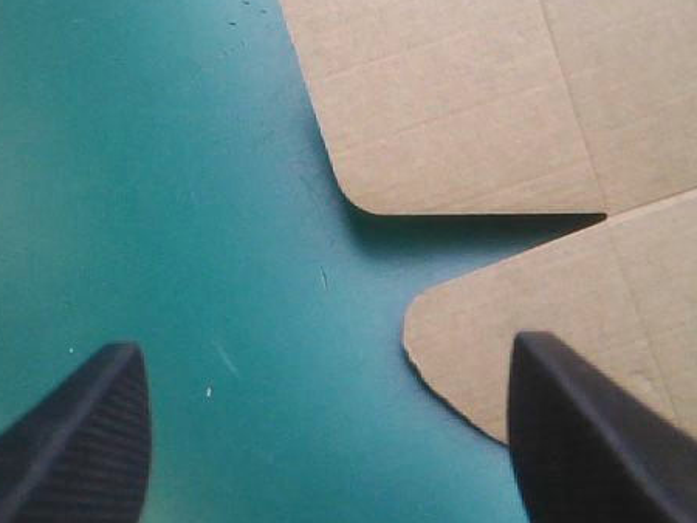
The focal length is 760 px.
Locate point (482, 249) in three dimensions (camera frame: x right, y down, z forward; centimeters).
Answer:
(5.6, -0.5, 32.6)

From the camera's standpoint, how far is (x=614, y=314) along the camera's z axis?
31.0 cm

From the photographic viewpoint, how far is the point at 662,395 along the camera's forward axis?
11.86 inches

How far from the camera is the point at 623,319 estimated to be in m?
0.31

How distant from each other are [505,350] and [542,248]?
45mm

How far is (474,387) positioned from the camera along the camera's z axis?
310 millimetres

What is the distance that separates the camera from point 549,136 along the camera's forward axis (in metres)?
0.31

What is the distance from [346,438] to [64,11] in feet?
0.84

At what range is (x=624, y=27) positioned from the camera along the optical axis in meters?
0.31

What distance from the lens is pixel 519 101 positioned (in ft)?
1.01

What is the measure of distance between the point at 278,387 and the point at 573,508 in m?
0.23

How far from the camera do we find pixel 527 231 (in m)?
0.33

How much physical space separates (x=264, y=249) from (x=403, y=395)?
0.09 metres

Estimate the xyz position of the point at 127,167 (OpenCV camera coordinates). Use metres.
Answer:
(-0.104, -0.044, 0.355)

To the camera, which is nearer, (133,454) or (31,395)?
(133,454)

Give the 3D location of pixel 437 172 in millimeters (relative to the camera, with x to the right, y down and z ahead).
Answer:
(36, -36, 311)

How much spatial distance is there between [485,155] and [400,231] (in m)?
0.05

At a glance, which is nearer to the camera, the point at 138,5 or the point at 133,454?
the point at 133,454

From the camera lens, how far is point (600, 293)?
0.31m

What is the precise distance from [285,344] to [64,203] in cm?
12.6
